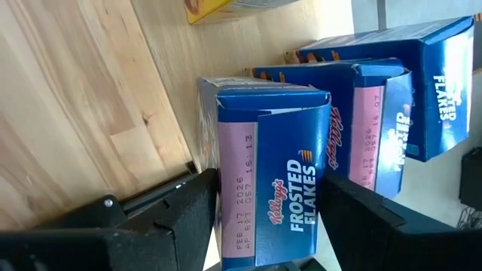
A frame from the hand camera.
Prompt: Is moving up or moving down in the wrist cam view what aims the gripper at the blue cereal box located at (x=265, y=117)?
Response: up

